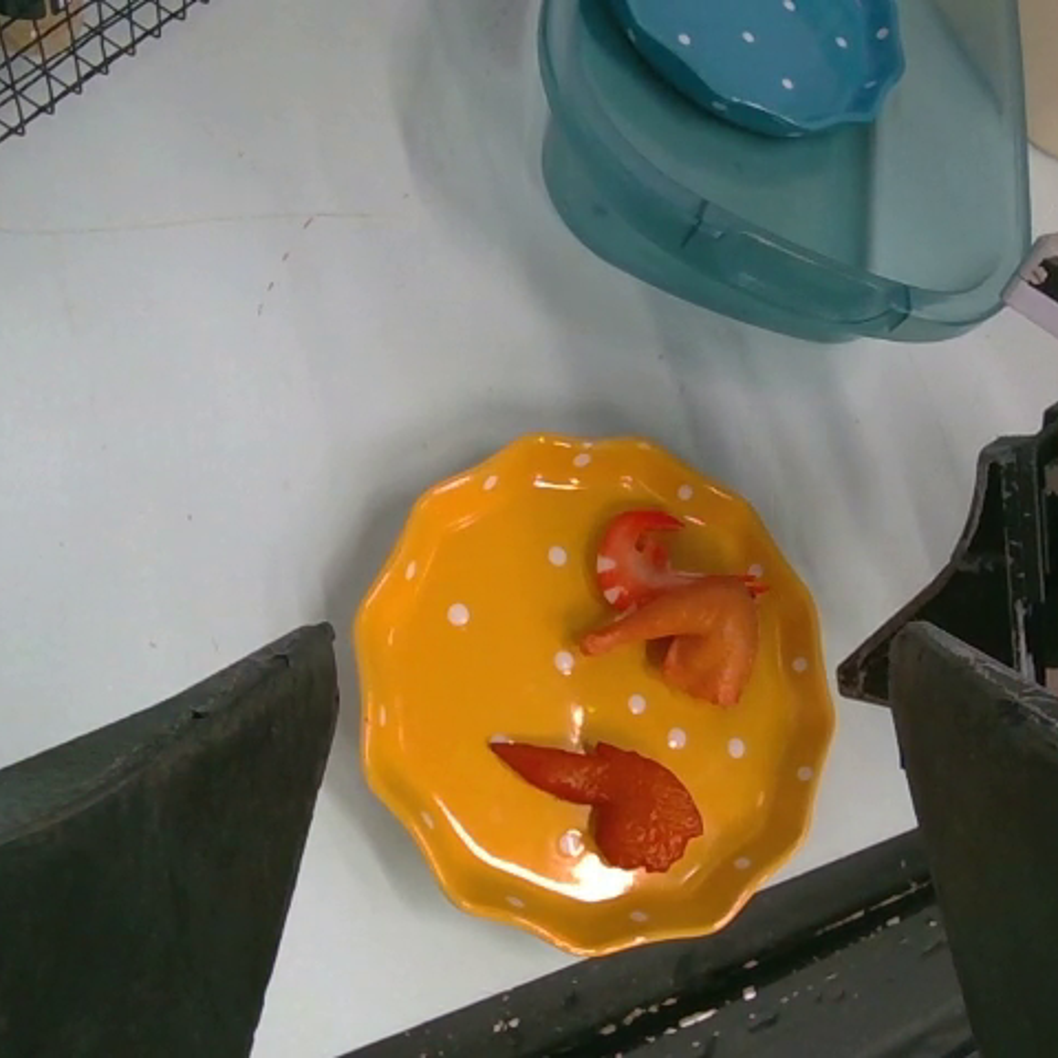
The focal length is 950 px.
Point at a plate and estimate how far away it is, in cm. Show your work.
Pixel: (481, 605)
Endpoints: (577, 440), (614, 950)
Apparent size = √((614 − 577)² + (950 − 440)²) = 511 px
Real size ≈ 19.2 cm
Depth = focal length × real size / apparent size = 950 × 19.2 / 511 = 35.7 cm
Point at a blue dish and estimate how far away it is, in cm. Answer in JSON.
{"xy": [787, 65], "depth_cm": 52.8}
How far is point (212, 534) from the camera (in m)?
0.336
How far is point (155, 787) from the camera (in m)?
0.091
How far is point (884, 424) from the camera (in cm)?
49.1
